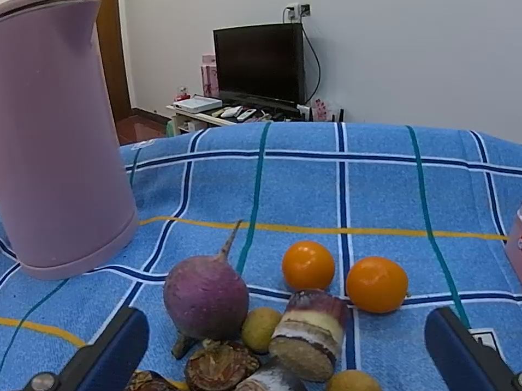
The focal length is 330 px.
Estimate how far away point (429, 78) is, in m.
1.260
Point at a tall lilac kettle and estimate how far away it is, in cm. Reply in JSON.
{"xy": [44, 141], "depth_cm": 19.7}
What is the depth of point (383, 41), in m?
1.340
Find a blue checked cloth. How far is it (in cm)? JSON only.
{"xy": [296, 180], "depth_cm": 31.4}
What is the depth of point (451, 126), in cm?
127.8
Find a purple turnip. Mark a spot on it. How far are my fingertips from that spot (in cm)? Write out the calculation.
Where the fingertips would meet: at (284, 302), depth ~ 13.1 cm
Purple turnip: at (205, 294), depth ~ 16.8 cm
Forward = object depth - fingertip depth = 16.8 - 13.1 = 3.7 cm
Right of the fingertips ~ -4.1 cm
Down from the fingertips ~ 0.6 cm
Distance = sqrt(forward**2 + right**2 + down**2) = sqrt(3.7**2 + (-4.1)**2 + 0.6**2) = 5.6 cm
